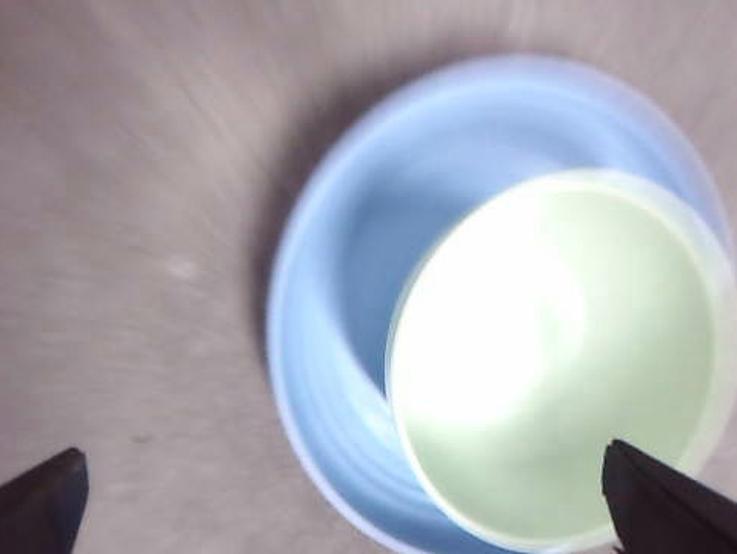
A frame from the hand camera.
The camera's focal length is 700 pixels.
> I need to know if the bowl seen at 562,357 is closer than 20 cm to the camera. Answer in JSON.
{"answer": false}
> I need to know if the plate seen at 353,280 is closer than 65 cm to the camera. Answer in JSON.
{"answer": true}
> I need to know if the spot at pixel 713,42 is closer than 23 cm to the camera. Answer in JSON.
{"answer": false}
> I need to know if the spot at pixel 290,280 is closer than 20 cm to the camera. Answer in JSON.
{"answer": false}
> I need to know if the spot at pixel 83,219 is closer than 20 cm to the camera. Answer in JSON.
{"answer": false}
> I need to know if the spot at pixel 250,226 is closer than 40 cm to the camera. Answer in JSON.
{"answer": true}
